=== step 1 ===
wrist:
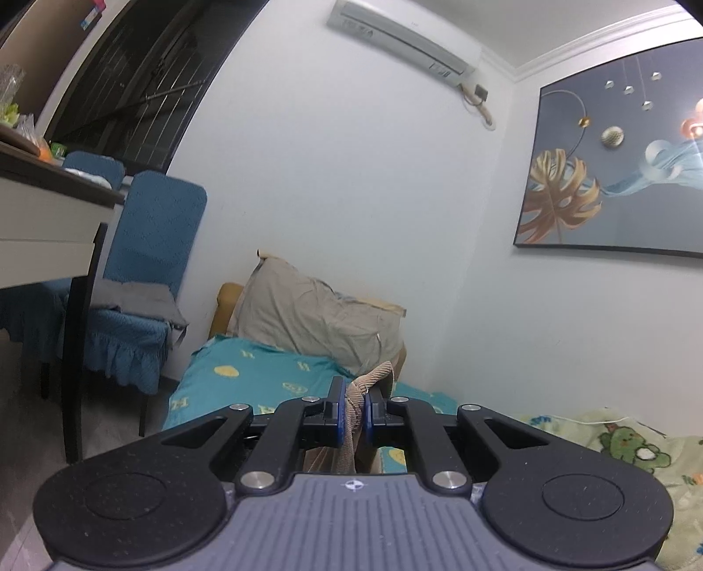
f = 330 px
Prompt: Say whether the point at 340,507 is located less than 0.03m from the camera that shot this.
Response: No

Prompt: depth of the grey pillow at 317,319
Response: Roughly 1.24m

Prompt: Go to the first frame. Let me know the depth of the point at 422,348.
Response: Roughly 1.68m

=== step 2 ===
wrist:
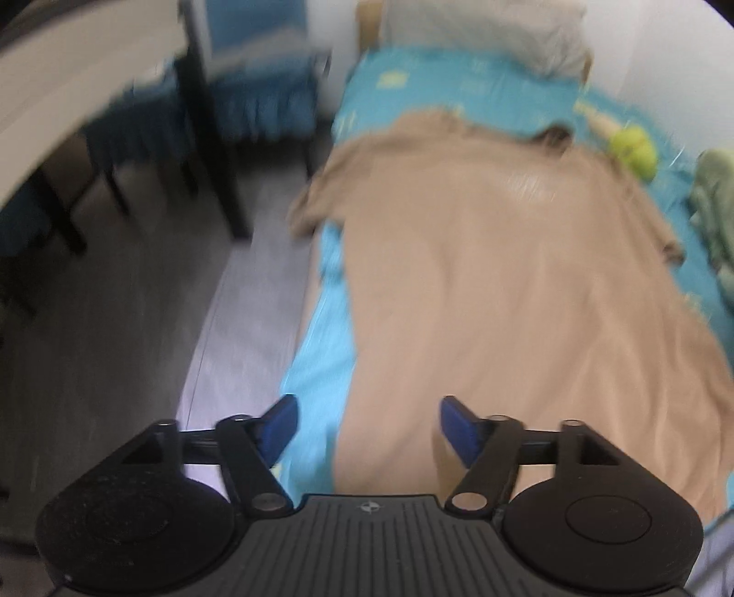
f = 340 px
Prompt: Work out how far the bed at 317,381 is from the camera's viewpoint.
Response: Roughly 0.28m

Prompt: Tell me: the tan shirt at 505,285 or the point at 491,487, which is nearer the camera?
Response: The point at 491,487

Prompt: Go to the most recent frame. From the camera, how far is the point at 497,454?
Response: Roughly 0.08m

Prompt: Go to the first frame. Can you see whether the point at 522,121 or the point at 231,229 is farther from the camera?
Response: The point at 522,121

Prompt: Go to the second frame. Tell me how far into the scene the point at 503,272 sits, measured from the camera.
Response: Roughly 0.30m

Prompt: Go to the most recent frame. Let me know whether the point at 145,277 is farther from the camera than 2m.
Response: No

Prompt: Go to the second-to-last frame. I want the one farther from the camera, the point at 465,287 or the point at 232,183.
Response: The point at 465,287

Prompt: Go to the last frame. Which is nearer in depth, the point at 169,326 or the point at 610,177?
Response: The point at 610,177

